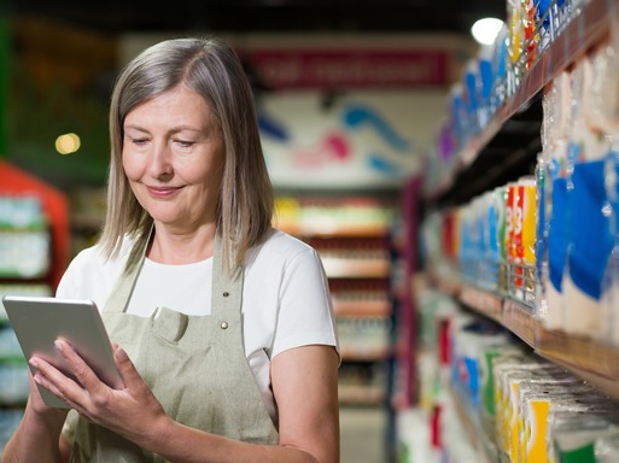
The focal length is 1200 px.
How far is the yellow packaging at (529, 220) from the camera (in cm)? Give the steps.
Opposite edges: (531, 184), (528, 265)
Real span: about 14.3 cm
Span in pixels = sqrt((531 - 528)^2 + (265 - 184)^2) = 81 px
Depth = focal length * real span / span in pixels = 1200 * 14.3 / 81 = 211.9 cm
